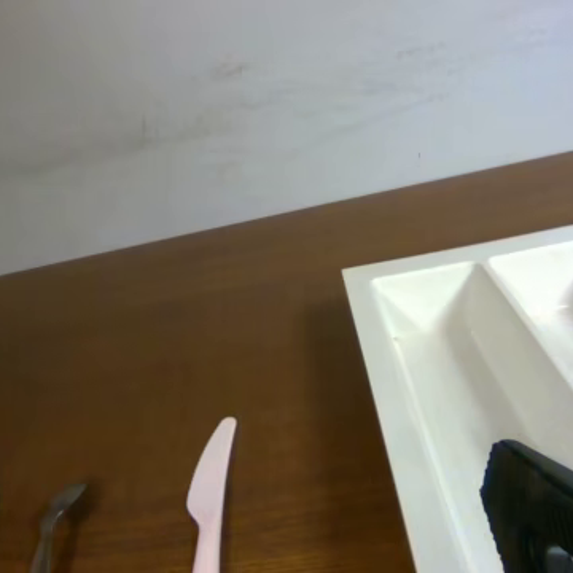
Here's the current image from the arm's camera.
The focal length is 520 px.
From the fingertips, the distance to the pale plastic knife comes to 214mm.
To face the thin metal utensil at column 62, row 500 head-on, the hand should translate 109mm left and 179mm down.
